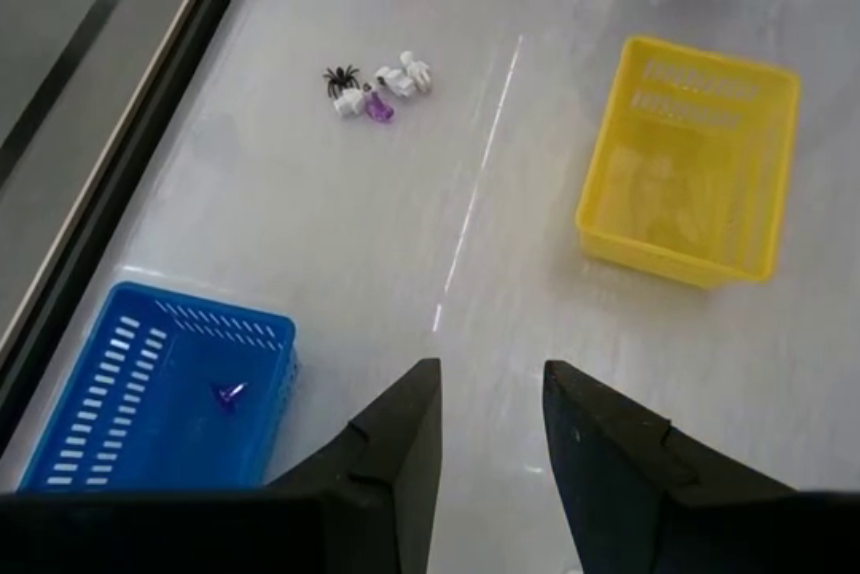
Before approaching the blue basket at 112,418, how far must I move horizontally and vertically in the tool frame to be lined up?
21.0 centimeters to the left, then 11.9 centimeters down

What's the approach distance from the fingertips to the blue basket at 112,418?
16.3 centimeters

